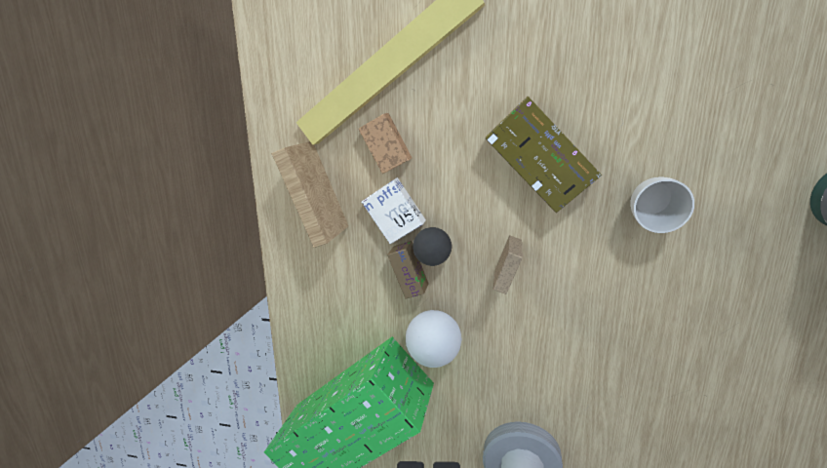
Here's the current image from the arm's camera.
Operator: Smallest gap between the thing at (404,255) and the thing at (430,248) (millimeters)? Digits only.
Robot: 5
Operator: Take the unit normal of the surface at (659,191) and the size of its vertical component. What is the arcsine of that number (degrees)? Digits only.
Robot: 90
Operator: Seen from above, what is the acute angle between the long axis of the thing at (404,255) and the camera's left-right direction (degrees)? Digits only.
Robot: 69
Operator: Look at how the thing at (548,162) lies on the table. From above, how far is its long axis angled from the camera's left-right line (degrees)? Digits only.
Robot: 44
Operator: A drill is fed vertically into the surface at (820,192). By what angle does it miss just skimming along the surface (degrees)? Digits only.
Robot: 1
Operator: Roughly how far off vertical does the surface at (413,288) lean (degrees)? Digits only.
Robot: 89
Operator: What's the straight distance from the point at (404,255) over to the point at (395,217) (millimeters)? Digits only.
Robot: 40
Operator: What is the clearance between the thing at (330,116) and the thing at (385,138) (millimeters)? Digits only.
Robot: 16
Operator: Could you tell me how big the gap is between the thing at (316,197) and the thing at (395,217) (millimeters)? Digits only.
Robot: 31
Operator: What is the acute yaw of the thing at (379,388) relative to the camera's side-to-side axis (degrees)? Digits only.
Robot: 42
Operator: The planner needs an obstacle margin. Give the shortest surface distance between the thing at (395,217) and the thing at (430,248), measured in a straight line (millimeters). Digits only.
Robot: 4
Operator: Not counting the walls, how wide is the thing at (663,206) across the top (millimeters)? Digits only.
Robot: 44
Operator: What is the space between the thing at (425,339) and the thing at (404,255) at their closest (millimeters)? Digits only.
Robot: 21
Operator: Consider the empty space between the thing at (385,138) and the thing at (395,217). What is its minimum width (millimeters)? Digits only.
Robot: 10
